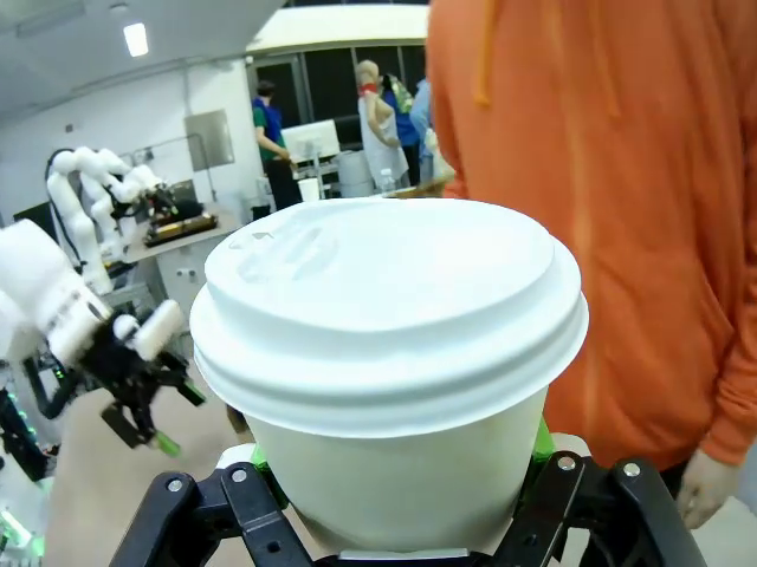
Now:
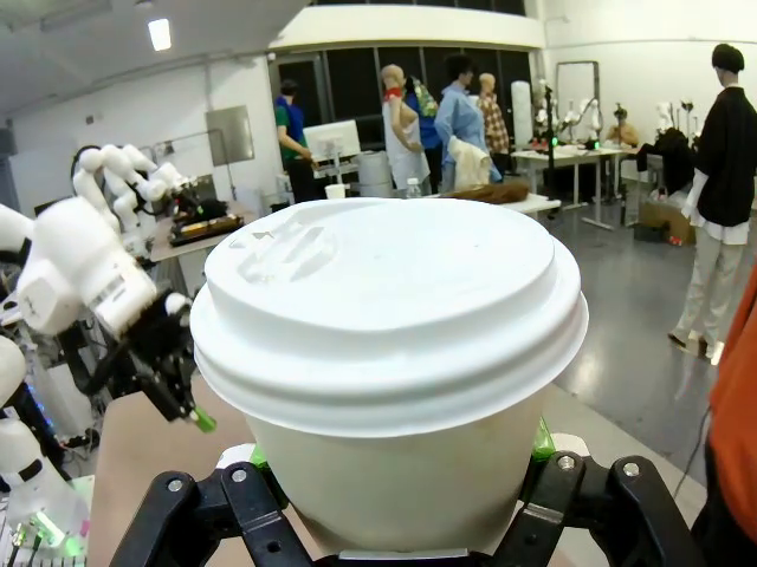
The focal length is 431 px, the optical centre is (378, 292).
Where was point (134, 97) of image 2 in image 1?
[112, 104]
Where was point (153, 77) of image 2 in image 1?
[131, 83]
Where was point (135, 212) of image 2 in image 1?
[113, 216]
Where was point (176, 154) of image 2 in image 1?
[156, 160]
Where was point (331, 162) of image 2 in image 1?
[311, 163]
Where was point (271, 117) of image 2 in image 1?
[250, 120]
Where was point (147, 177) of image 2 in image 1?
[122, 180]
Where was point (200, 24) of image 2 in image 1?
[176, 27]
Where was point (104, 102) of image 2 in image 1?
[83, 109]
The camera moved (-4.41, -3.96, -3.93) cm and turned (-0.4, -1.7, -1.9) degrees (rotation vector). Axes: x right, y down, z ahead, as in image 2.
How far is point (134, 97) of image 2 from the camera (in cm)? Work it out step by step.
In image 1: (112, 104)
Lens distortion: too large to triangulate
Depth by eye ≈ 475.2 cm
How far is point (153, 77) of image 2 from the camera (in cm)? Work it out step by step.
In image 1: (131, 83)
Lens distortion: too large to triangulate
Depth by eye ≈ 478.3 cm
